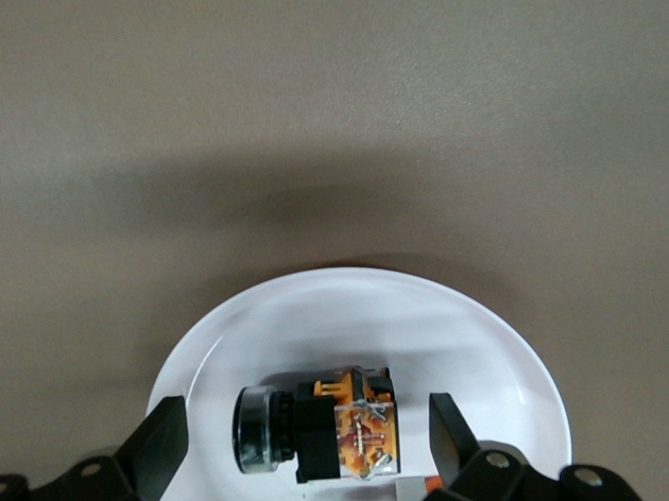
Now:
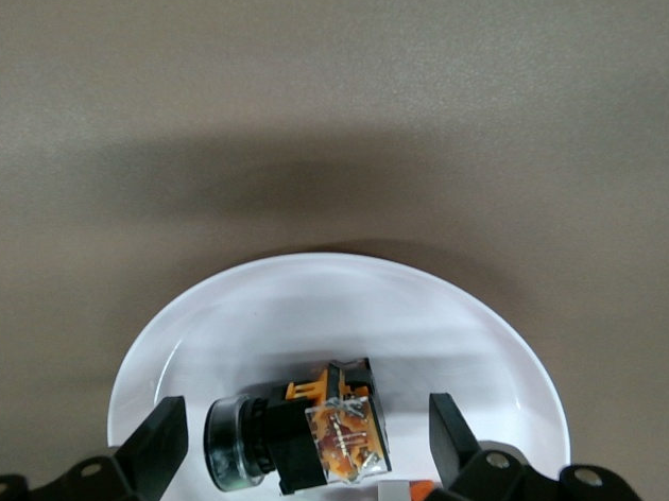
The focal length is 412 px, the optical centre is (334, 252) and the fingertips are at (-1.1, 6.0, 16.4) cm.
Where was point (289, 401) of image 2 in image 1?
[316, 398]
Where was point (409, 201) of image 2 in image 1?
[413, 218]
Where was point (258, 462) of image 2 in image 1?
[281, 450]
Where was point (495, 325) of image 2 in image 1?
[497, 326]
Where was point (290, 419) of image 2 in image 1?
[318, 414]
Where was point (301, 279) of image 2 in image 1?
[317, 292]
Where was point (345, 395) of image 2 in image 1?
[369, 398]
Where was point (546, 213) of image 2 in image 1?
[537, 224]
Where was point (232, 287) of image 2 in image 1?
[255, 302]
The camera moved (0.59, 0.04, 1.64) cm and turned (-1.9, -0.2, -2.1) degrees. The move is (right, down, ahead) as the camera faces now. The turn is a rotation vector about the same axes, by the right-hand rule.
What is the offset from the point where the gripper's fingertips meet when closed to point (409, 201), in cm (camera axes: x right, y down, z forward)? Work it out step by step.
In image 1: (413, 218)
Lens distortion: small
Corrected for the turn = (413, 218) rotated by (1.9, 0.2, 2.1) degrees = (416, 207)
Disparity in x = 416 - 409 = 7 px, too small to triangulate
Estimated depth ≈ 15.1 cm
Right of the camera = (x - centre x) · depth / focal length = (409 - 334) · 15.1 / 412 = 2.7 cm
Down from the camera = (y - centre y) · depth / focal length = (201 - 252) · 15.1 / 412 = -1.9 cm
Offset = (right, down, depth) - fingertips = (2.7, -1.9, 15.1) - (-1.1, 6.0, 16.4) = (3.8, -7.9, -1.3) cm
Would the fingertips close on that exact spot? no
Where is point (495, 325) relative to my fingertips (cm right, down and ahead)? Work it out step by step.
In image 1: (497, 326)
Lens distortion: small
Corrected for the turn = (497, 326) rotated by (1.9, 0.2, 2.1) degrees = (495, 318)
Disparity in y = 318 - 325 = -7 px, too small to triangulate
Estimated depth ≈ 14.7 cm
Right of the camera = (x - centre x) · depth / focal length = (495 - 334) · 14.7 / 412 = 5.7 cm
Down from the camera = (y - centre y) · depth / focal length = (325 - 252) · 14.7 / 412 = 2.6 cm
Offset = (right, down, depth) - fingertips = (5.7, 2.6, 14.7) - (-1.1, 6.0, 16.4) = (6.8, -3.4, -1.7) cm
Would the fingertips close on that exact spot? no
